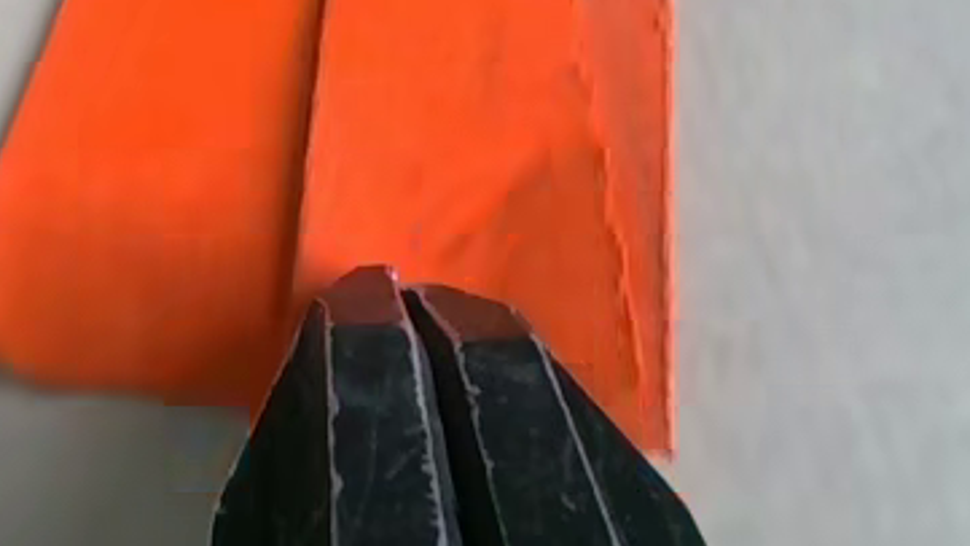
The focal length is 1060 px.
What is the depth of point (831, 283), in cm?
11.1
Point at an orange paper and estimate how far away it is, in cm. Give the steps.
Location: (321, 68)
Opposite edges: (57, 26), (667, 26)
Size in pixels = 667 − 57 = 610 px
Physical size ≈ 7.5 cm
Depth = focal length × physical size / size in pixels = 1060 × 7.5 / 610 = 13.0 cm
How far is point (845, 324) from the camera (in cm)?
10.9
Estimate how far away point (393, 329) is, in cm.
8.1
